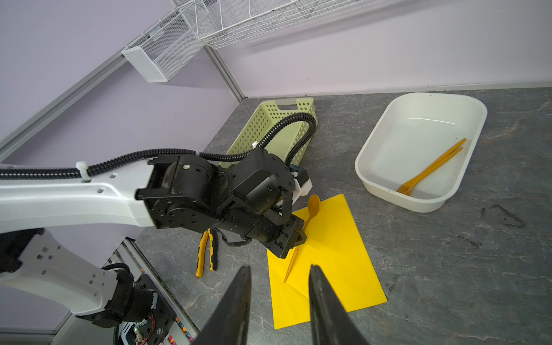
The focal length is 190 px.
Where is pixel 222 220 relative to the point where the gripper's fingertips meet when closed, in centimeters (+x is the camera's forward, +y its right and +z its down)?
(15.8, -7.3, 1.6)

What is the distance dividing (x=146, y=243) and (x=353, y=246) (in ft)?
2.128

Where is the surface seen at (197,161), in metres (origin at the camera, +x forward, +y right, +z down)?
(0.249, -0.105, -0.006)

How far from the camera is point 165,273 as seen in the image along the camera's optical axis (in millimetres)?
535

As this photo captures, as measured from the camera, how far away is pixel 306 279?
0.375 m

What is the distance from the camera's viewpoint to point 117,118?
62.9cm

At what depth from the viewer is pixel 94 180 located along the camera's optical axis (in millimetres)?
205

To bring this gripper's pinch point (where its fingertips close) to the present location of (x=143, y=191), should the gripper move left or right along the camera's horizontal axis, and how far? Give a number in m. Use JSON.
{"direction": "left", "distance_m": 0.142}

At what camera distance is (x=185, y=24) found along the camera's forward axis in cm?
72.3

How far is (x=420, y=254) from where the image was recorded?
324 millimetres

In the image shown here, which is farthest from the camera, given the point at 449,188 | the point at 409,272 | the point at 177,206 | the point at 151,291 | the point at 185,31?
the point at 185,31

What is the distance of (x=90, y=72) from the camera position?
554mm

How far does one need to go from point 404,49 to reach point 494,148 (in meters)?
0.296

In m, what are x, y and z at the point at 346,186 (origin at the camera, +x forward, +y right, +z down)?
(0.451, 0.156, 0.044)

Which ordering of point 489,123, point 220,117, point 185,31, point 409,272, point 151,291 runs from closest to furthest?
point 409,272 → point 489,123 → point 151,291 → point 185,31 → point 220,117

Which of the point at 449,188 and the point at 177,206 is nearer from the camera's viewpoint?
the point at 177,206

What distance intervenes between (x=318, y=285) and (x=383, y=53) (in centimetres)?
62.0

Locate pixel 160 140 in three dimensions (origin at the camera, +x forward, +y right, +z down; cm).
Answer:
(73.6, -45.2, -9.2)

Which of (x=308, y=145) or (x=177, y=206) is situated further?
(x=308, y=145)

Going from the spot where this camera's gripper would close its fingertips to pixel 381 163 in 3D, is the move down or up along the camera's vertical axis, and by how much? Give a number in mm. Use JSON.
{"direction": "up", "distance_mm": 56}

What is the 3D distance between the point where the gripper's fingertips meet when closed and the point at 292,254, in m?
0.343

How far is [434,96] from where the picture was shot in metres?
0.413

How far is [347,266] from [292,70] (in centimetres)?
62.1

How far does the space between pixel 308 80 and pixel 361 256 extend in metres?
0.576

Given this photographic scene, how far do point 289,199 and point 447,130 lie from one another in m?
0.405

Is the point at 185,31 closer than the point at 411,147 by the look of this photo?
No

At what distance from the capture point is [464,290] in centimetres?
28.0
